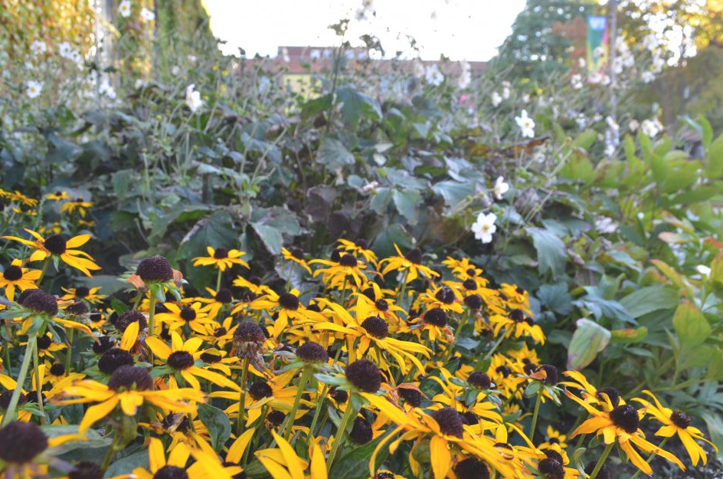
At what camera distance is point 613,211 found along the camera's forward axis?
10.7 ft

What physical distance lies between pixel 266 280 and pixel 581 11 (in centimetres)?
2755

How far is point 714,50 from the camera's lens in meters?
13.9

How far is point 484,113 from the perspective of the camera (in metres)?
5.02

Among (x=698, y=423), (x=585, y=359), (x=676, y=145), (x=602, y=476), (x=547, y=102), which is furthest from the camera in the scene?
(x=547, y=102)

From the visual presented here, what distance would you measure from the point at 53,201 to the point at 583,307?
2334mm

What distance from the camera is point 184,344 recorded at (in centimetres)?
87

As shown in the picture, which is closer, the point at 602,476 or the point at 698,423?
the point at 602,476

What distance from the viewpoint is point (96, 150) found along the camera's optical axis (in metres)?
2.63

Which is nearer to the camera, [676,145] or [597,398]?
[597,398]

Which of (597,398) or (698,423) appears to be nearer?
(597,398)

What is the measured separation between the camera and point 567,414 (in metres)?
2.17

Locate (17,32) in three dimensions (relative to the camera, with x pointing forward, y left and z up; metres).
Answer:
(4.57, 3.02, 1.82)

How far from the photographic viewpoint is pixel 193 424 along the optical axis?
81 centimetres

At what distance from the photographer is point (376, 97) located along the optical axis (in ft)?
10.7

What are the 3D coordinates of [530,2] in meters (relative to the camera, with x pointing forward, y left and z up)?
(28.30, -9.38, 13.14)

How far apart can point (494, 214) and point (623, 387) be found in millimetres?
953

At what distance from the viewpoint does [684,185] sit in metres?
3.04

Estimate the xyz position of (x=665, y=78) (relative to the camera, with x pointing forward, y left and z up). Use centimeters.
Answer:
(1499, -897, 475)

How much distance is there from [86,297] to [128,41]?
3346 millimetres

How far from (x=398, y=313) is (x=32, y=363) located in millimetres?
886

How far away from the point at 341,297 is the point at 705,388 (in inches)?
68.4

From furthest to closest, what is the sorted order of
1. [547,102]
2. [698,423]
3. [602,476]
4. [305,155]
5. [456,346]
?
[547,102]
[305,155]
[698,423]
[456,346]
[602,476]
